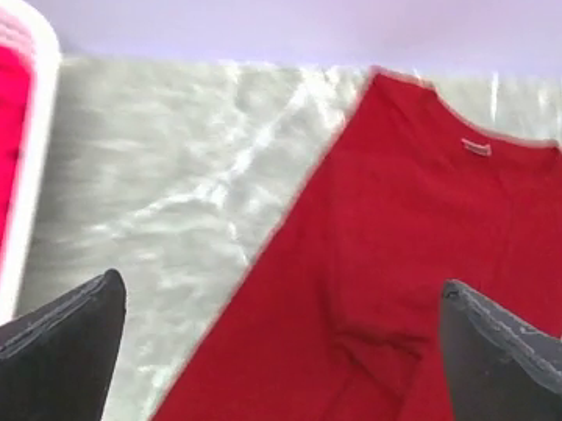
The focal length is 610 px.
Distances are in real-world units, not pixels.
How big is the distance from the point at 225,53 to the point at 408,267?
27.6cm

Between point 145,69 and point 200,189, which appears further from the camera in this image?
point 145,69

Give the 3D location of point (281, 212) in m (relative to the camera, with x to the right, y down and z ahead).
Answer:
(0.001, 0.002, 0.534)

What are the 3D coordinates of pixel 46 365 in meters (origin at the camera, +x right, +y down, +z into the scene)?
(-0.041, 0.027, 0.107)

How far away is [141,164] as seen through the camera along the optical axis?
0.538 metres

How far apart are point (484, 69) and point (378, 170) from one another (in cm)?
19.4

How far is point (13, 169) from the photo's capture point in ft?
1.473

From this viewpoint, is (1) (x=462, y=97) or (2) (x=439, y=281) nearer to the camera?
(2) (x=439, y=281)

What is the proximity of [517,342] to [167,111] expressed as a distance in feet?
1.651

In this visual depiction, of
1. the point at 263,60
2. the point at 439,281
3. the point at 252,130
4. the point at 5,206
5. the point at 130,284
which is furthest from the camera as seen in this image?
the point at 263,60

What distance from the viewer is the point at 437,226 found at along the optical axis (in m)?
0.547

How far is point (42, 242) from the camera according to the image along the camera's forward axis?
1.609ft

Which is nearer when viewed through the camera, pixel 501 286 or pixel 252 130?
pixel 501 286

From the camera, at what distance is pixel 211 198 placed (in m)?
0.531

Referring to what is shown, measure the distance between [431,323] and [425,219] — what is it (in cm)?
10.0

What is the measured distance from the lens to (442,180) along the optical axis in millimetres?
573

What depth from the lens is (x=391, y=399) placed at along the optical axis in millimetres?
464

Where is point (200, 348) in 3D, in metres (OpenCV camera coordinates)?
(-0.061, 0.105, 0.466)

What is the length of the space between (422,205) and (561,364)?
0.475 meters

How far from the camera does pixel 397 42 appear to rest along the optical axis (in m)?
0.613

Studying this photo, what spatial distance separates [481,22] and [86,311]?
22.24 inches

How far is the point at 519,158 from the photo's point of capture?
23.63 inches

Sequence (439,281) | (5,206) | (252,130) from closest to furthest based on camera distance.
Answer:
1. (5,206)
2. (439,281)
3. (252,130)
